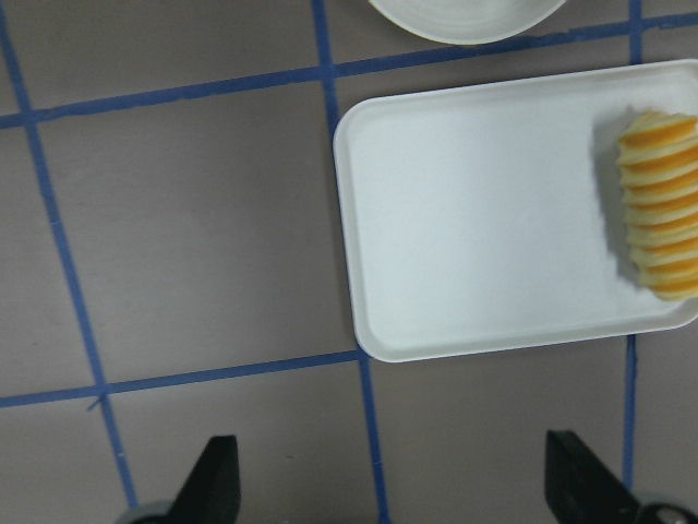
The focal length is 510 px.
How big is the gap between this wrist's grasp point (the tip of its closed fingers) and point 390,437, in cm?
34.0

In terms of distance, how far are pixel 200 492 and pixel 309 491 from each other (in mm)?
419

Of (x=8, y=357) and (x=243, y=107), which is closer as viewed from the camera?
(x=243, y=107)

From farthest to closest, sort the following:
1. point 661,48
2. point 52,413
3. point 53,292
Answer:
point 52,413 > point 53,292 > point 661,48

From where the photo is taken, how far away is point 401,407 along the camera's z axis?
47.3 centimetres

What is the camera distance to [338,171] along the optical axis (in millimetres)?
412

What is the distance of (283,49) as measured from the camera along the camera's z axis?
1.277 ft

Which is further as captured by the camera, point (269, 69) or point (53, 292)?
point (53, 292)

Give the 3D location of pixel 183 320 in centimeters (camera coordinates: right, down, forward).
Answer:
(-14.7, 5.1, 44.6)

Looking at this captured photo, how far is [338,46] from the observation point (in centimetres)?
38.9

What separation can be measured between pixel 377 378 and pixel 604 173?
26.1 cm

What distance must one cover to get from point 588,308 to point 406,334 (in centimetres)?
16.2

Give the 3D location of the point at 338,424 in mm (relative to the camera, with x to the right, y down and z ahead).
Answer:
(-12, 152, 476)

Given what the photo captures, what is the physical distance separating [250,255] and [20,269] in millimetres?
197

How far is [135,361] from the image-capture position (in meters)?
0.46

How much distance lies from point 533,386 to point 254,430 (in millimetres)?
263

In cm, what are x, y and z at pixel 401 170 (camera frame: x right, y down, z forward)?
(4.1, -7.4, 41.4)

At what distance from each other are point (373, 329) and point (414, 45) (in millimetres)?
235

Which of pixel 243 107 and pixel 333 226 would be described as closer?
pixel 243 107

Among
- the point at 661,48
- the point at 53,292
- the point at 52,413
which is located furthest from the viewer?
the point at 52,413

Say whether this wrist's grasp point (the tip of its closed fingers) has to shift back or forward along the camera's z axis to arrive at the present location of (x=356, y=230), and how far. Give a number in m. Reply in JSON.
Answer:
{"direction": "forward", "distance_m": 0.266}

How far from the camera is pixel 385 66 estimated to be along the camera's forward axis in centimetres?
39.4

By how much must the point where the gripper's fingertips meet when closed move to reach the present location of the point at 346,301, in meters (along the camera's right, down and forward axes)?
(-0.016, -0.023, 0.284)

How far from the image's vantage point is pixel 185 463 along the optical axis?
19.12 inches

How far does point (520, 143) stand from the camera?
409 millimetres

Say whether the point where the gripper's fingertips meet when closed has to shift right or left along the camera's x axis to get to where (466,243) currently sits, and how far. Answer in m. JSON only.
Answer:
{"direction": "right", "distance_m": 0.086}

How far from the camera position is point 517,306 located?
1.464ft
